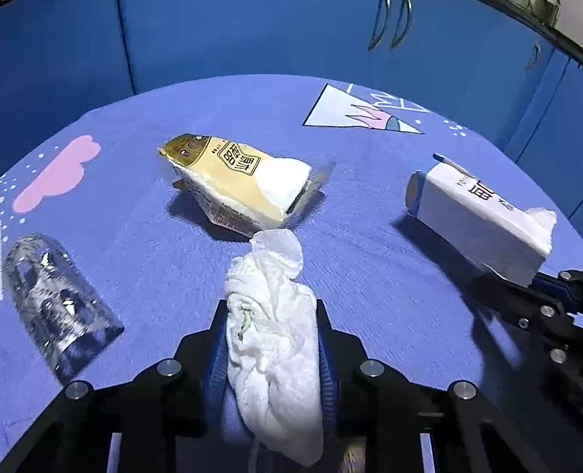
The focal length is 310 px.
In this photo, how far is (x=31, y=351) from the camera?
106 mm

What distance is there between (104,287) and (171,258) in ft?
0.131

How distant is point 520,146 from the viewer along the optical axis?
1121 mm

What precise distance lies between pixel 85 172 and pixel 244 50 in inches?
9.63

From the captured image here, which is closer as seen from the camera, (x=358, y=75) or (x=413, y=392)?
(x=413, y=392)

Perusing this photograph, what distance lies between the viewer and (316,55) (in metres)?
0.376

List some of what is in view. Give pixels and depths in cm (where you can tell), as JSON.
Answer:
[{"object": "blue tabletop", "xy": [152, 257], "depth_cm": 15.1}, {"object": "yellow packet", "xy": [237, 187], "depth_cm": 15.2}, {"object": "crumpled white tissue wad", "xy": [272, 342], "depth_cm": 9.7}, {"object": "clear bottle", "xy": [56, 302]}]

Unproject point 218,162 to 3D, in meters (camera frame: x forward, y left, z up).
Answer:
(0.153, 0.037, 0.038)

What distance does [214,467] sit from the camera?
96 mm

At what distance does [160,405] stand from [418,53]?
2.035ft

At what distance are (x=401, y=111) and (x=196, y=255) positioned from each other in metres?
0.246

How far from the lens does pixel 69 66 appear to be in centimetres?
22.2

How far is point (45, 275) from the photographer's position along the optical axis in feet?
0.363

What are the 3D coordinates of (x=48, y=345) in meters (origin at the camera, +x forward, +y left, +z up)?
(0.095, 0.103, -0.047)

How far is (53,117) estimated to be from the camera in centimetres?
25.0

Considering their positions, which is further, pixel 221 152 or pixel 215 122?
pixel 215 122

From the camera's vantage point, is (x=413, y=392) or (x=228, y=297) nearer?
(x=413, y=392)

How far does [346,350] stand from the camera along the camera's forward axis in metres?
0.089
